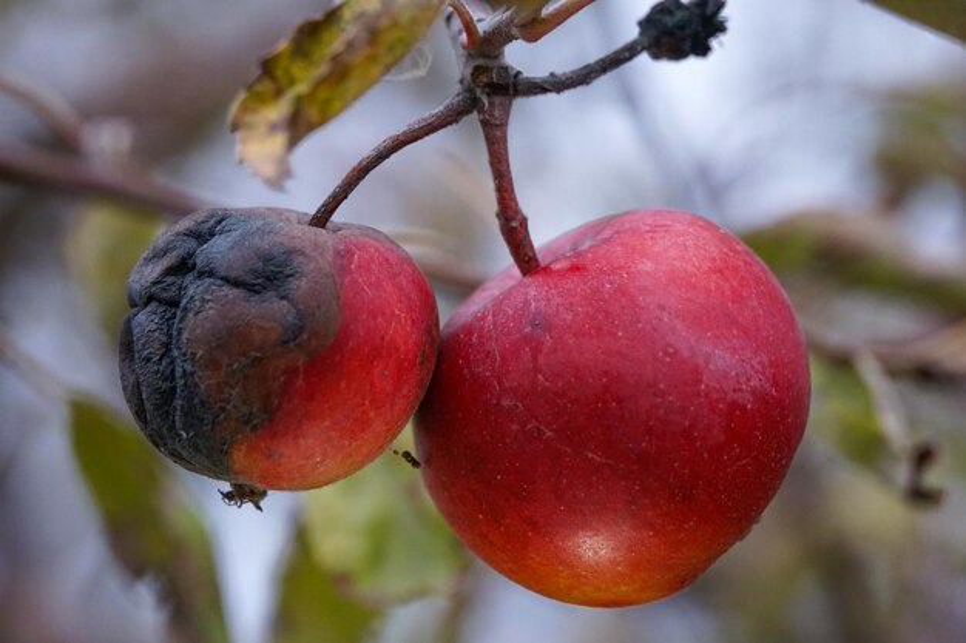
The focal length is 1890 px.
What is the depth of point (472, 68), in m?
0.268
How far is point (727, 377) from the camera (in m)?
0.268
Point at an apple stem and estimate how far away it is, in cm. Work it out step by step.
Location: (505, 182)
Endpoints: (489, 96), (523, 273)
Span in the image = sqrt((523 - 489)**2 + (273 - 96)**2) = 180 px
True span ~ 2.6 cm
Distance from the camera = focal length * true span / span in the image = 1890 * 2.6 / 180 = 27.3 cm
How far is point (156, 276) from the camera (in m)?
0.262
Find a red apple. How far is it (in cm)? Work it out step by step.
Location: (614, 409)
Endpoints: (479, 554), (756, 258)
Span in the image = sqrt((756 - 479)**2 + (554 - 258)**2) = 405 px
True span ~ 5.8 cm
Distance from the camera = focal length * true span / span in the image = 1890 * 5.8 / 405 = 27.1 cm
